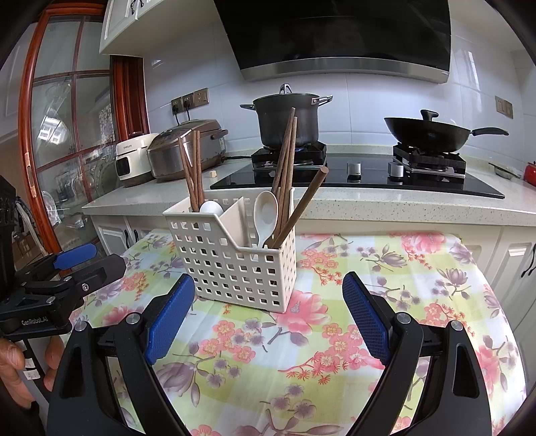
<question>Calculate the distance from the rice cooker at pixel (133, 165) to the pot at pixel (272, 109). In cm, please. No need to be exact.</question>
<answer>67 centimetres</answer>
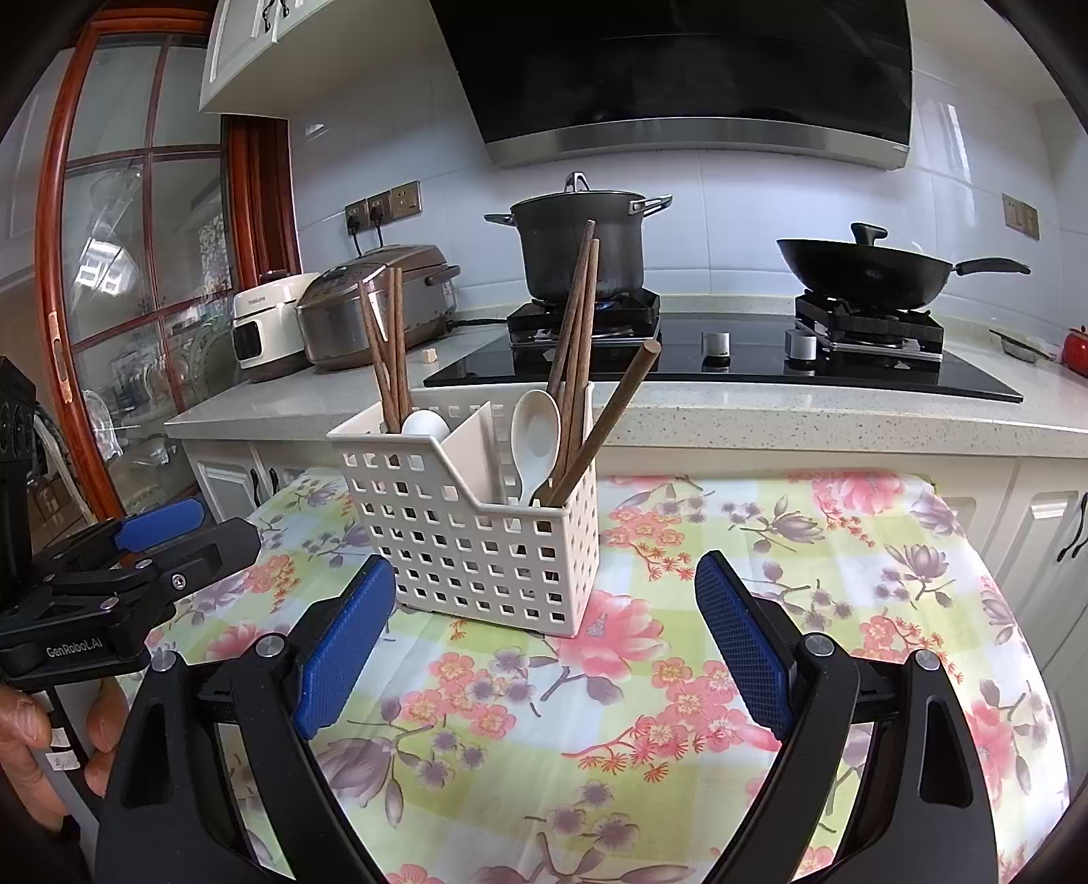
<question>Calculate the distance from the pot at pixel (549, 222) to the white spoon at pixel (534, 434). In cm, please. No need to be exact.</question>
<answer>40 centimetres</answer>
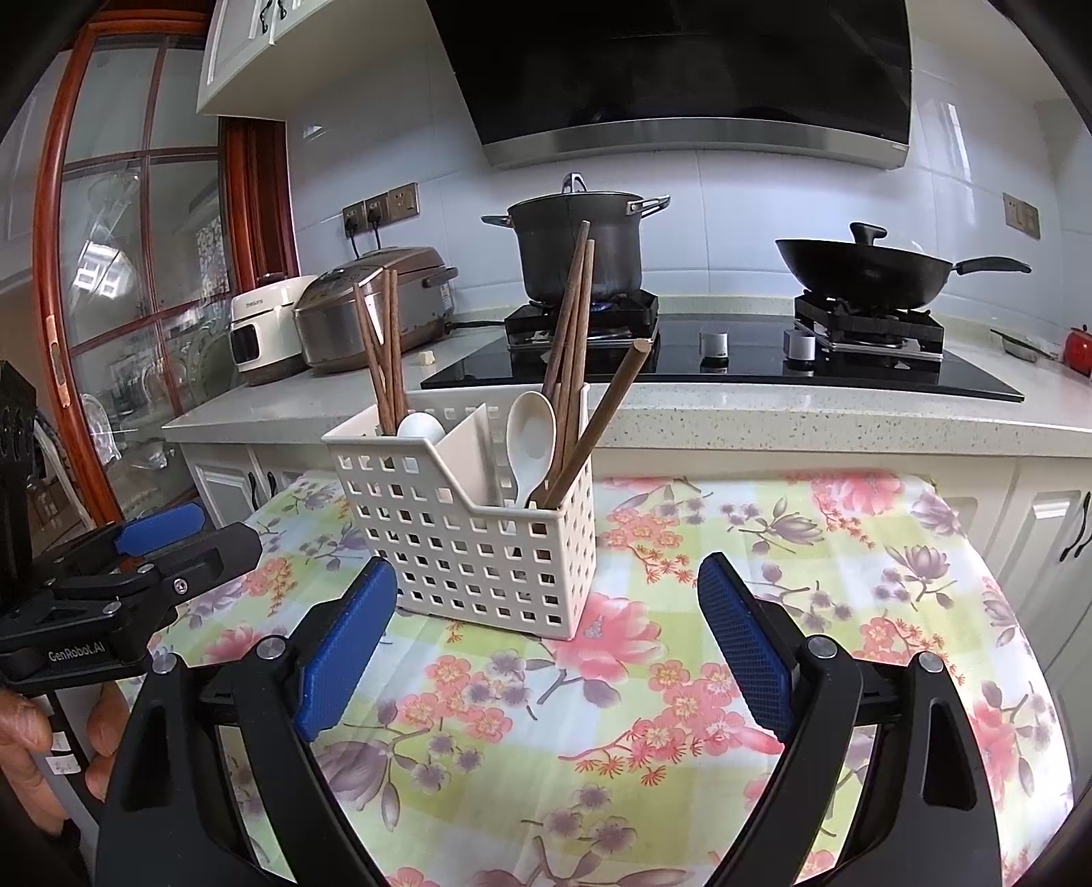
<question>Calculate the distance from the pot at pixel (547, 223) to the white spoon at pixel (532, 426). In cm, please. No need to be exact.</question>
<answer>40 centimetres</answer>
